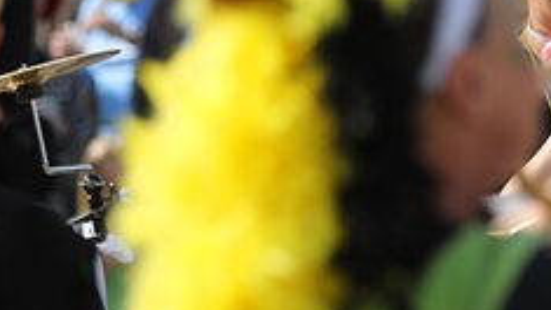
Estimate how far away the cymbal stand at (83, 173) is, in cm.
830.5
